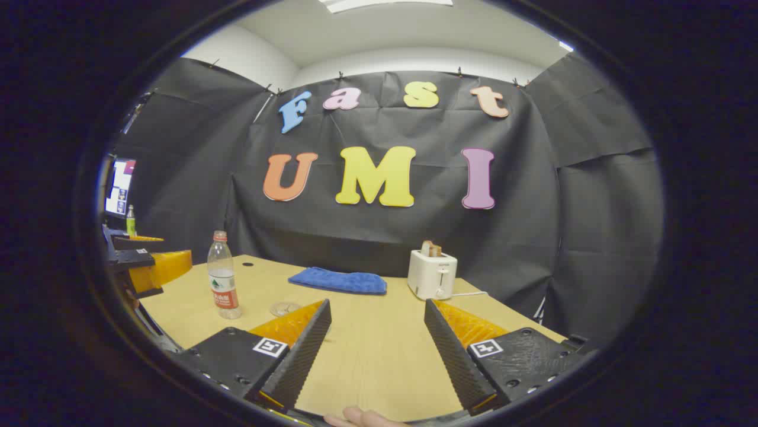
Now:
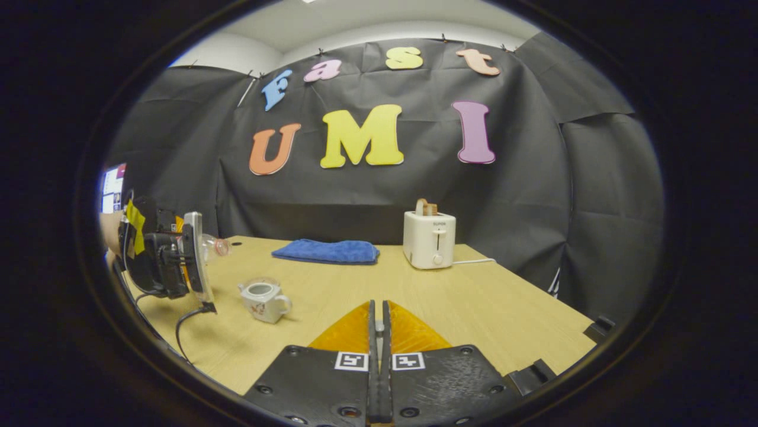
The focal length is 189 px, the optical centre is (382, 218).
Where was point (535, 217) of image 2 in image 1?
[525, 255]
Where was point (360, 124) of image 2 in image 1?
[376, 164]
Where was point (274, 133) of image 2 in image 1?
[290, 160]
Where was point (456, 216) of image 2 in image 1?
[457, 258]
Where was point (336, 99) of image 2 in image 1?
[354, 133]
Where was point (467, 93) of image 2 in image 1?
[476, 137]
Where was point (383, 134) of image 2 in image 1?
[397, 176]
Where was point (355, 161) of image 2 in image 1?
[369, 200]
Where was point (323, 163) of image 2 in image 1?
[338, 199]
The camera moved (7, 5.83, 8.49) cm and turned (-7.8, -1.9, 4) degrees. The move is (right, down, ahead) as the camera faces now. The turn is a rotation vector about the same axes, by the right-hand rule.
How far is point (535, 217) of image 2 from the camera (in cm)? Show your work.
Match in image 1: (525, 255)
Lens distortion: too large to triangulate
Estimated depth ≈ 58.0 cm
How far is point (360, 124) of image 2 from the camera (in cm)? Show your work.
Match in image 1: (376, 164)
Lens distortion: too large to triangulate
Estimated depth ≈ 73.3 cm
